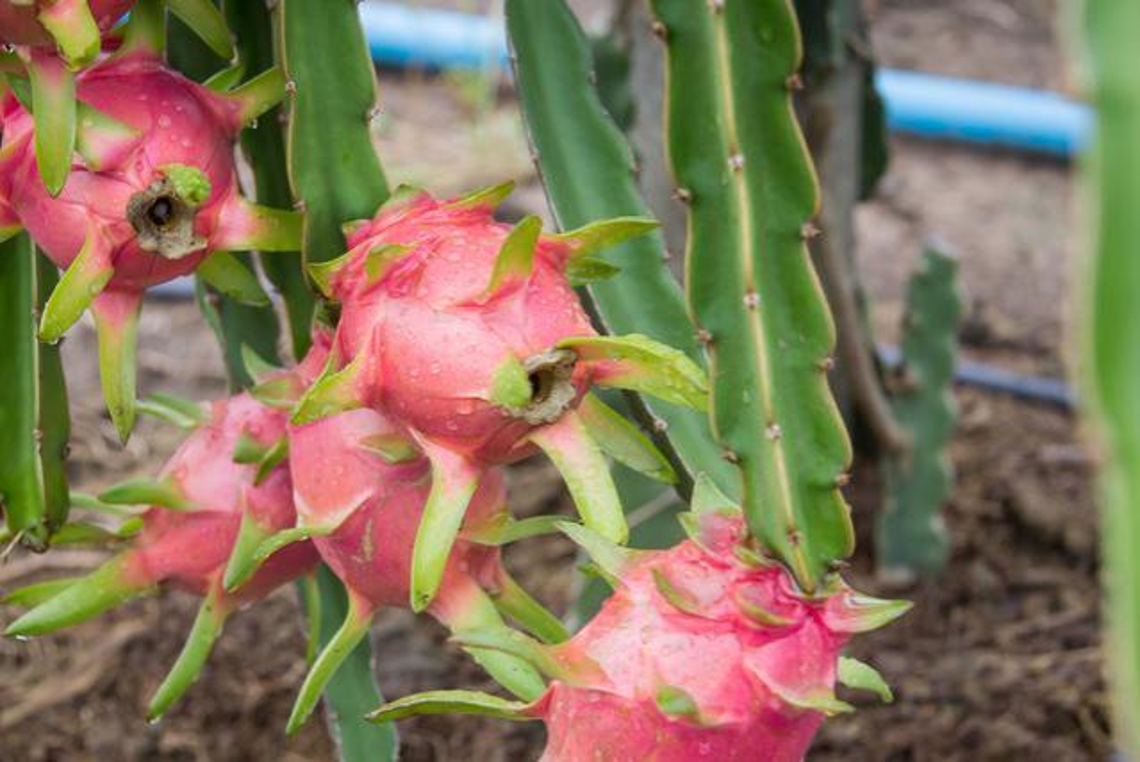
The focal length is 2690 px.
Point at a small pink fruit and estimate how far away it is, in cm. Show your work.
Location: (382, 538)
Endpoints: (307, 423), (521, 695)
Size in pixels = √((521 − 307)² + (695 − 423)²) = 346 px
Real size ≈ 13.1 cm
Depth = focal length × real size ÷ size in pixels = 2690 × 13.1 ÷ 346 = 101.8 cm
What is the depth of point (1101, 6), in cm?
76.7
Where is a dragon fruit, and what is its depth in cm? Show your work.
Location: (487, 354)
Endpoints: (348, 236), (669, 479)
Size in pixels = √((669 − 348)² + (479 − 236)²) = 403 px
Real size ≈ 14.6 cm
Depth = focal length × real size ÷ size in pixels = 2690 × 14.6 ÷ 403 = 97.5 cm
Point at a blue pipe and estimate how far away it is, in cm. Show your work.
Location: (983, 113)
Endpoints: (880, 91), (1089, 131)
Size in pixels = √((1089 − 880)² + (131 − 91)²) = 213 px
Real size ≈ 19.7 cm
Depth = focal length × real size ÷ size in pixels = 2690 × 19.7 ÷ 213 = 248.8 cm
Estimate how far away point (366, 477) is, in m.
1.012
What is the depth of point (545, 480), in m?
1.829
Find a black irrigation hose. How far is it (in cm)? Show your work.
Location: (891, 357)
Endpoints: (148, 293), (1069, 393)
Size in pixels = √((1069 − 148)² + (393 − 293)²) = 926 px
Real size ≈ 68.8 cm
Depth = focal length × real size ÷ size in pixels = 2690 × 68.8 ÷ 926 = 199.9 cm
